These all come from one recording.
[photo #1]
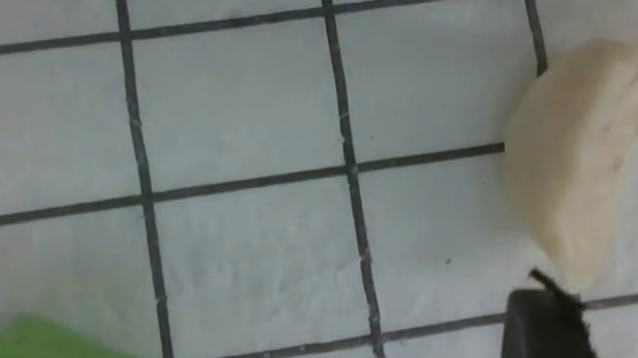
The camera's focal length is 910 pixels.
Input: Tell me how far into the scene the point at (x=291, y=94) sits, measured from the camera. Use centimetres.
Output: 21.6
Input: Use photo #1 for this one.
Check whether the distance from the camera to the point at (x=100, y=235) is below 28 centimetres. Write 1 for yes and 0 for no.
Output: 1
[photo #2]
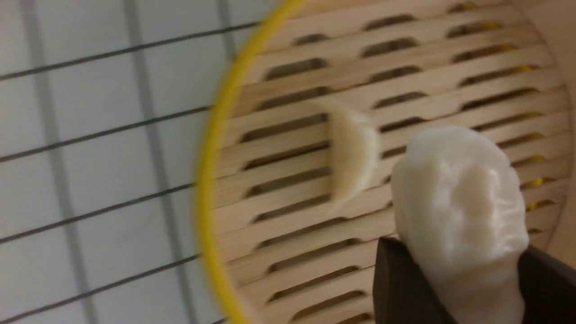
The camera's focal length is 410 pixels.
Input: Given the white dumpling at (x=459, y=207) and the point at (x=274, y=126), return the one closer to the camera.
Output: white dumpling at (x=459, y=207)
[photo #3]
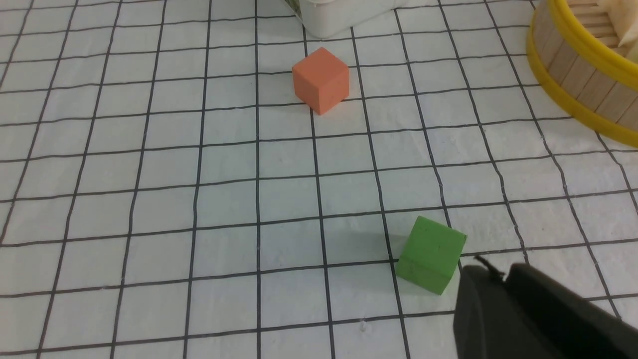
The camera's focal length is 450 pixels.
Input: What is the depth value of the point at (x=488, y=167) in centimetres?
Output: 36.7
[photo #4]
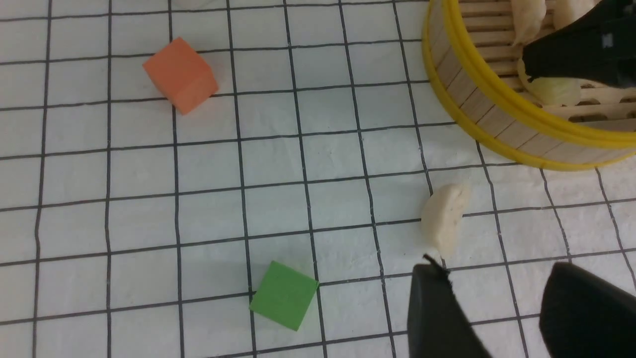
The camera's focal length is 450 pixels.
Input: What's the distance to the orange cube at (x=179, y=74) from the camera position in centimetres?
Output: 33.1
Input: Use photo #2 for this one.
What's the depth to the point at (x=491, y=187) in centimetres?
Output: 9.4
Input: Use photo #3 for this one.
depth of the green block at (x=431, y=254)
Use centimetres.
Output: 29.0
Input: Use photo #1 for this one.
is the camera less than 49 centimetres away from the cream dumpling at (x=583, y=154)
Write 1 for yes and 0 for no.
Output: 1
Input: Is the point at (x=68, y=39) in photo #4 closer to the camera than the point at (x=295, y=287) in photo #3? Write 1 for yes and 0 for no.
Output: 0
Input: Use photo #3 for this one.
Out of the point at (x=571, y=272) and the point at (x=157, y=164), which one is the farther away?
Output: point at (x=157, y=164)
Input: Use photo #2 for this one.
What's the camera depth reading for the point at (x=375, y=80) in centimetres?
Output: 22.0
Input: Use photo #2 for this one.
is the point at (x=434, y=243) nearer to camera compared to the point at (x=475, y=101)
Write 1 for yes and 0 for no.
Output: 1
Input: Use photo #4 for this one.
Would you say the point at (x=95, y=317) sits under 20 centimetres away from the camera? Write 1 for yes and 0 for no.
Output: 0
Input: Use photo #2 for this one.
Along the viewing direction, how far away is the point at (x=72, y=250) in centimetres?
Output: 21.5
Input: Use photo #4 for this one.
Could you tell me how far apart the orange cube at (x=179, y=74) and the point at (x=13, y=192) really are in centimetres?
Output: 14.9
